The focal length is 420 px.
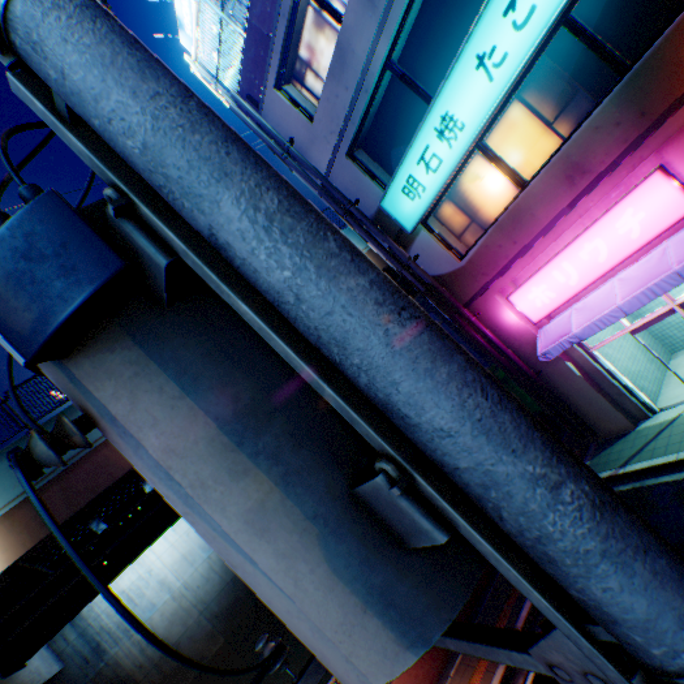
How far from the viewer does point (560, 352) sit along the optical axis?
35.3 feet

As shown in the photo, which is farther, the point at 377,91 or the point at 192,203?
the point at 377,91

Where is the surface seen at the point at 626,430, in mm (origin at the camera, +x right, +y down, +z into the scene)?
(8097, 2534, 11441)

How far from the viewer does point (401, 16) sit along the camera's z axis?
9501 millimetres

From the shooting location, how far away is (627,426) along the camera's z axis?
1135 centimetres

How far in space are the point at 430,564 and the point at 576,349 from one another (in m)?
12.0

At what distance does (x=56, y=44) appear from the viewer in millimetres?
847

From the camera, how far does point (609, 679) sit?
935mm

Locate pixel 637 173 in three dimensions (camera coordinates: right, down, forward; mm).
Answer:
(6198, -3503, 8580)

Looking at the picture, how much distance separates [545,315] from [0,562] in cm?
1495

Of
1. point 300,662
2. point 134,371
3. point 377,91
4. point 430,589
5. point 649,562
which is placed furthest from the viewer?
point 300,662

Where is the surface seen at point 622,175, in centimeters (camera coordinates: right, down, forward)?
(569, -337, 832)

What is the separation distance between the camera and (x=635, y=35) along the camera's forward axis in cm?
763

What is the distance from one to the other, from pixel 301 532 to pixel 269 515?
103 millimetres

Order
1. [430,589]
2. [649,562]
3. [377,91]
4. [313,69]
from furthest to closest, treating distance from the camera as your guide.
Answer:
[313,69], [377,91], [430,589], [649,562]

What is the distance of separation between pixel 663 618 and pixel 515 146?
11.2 metres

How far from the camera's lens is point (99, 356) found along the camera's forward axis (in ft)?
4.10

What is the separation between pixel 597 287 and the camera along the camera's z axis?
34.0 ft

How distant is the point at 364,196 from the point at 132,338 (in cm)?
1252

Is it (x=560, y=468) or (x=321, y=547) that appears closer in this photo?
(x=560, y=468)

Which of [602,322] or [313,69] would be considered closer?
[602,322]

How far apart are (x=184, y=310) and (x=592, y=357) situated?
41.1 feet

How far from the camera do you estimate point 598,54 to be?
25.2 feet
